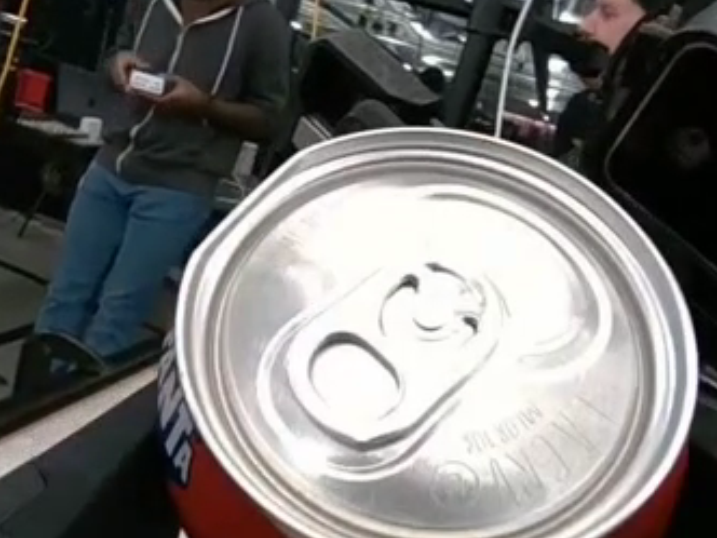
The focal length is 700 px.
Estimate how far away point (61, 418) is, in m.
0.087
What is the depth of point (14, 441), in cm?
7.9
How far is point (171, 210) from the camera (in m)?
1.773
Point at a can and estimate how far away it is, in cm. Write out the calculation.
Location: (430, 361)
Opposite edges: (160, 395), (694, 395)
Size in the image = 694 - 160 = 534 px
True size ≈ 6.1 cm
Depth = focal length · true size / size in the image = 700 · 6.1 / 534 = 8.0 cm
